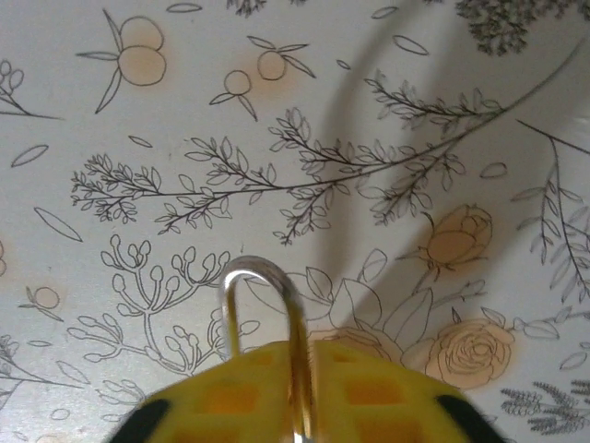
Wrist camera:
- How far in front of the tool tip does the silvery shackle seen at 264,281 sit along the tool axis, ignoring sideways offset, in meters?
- Around 0.016 m forward.
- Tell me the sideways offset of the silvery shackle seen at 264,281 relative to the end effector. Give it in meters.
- 0.011 m to the left, roughly.
